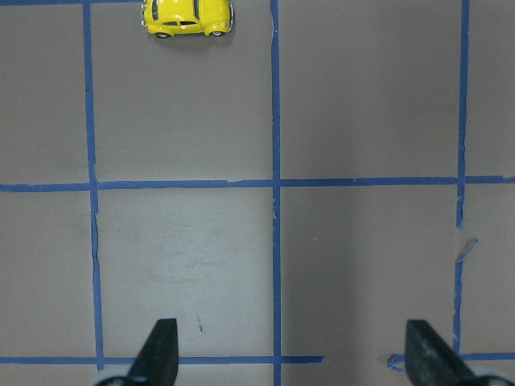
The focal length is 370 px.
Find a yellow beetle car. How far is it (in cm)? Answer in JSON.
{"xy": [165, 18], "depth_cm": 45.3}
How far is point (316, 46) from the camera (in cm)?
48.1
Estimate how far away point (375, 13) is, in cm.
47.8
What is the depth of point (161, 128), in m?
0.489
